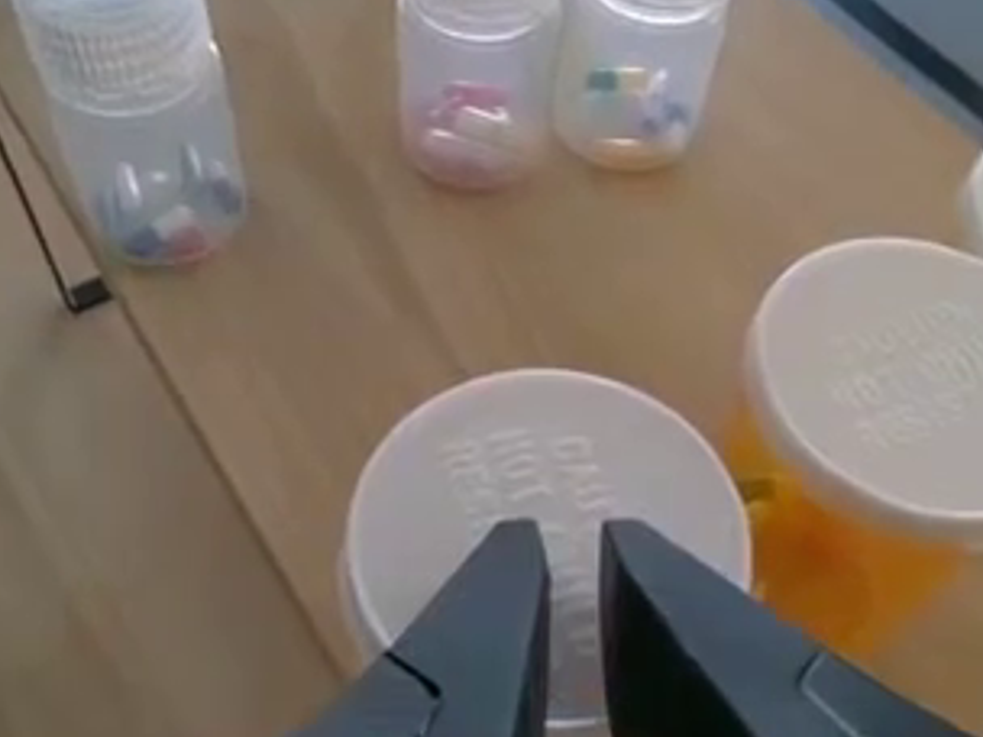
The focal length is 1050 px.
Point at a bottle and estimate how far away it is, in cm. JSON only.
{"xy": [111, 4], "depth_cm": 17.8}
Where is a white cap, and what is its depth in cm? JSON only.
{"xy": [923, 386], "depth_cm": 13.6}
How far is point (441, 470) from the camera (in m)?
0.121
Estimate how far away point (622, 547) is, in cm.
9.8
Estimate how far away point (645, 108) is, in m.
0.239
